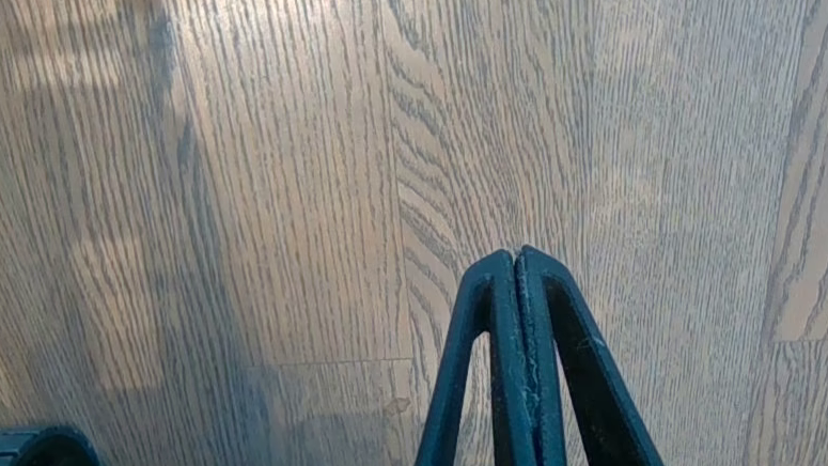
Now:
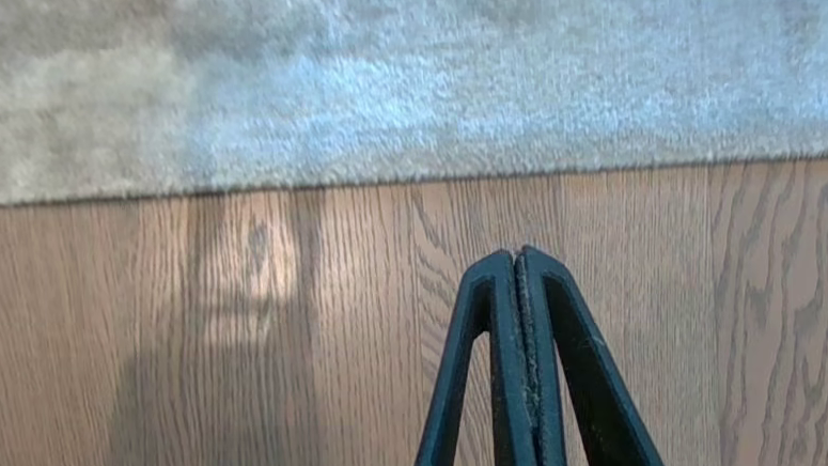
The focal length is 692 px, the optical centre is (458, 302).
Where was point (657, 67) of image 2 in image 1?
out of view
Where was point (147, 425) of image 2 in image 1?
[61, 284]
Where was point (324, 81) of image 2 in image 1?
out of view
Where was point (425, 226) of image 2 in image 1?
[398, 17]
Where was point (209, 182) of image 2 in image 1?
out of view
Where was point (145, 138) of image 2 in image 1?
out of view
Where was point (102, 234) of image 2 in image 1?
out of view
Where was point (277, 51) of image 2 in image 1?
out of view
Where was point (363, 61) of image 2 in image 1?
out of view
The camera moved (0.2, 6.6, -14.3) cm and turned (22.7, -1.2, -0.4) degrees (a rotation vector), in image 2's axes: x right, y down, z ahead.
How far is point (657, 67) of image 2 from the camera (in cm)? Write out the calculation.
Same point in image 1: out of view, so can't triangulate
Estimated depth ≈ 56.3 cm
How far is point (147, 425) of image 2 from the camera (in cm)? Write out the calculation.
Same point in image 1: (61, 284)
Lens distortion: small
Without the rotation = (61, 284) rotated by (-22.7, 1.2, 0.4) degrees = (52, 566)
Parallax in y = 566 − 425 = 141 px
Pixels from centre = 566 − 302 = 264 px
Depth = (focal length × move down − pixels from centre × move ahead) ÷ parallax = (692 × 6.6 − 264 × (-14.3)) ÷ 141 = (4567.2 − (-3775.2)) ÷ 141 = 8342.4 ÷ 141 = 59.2 cm
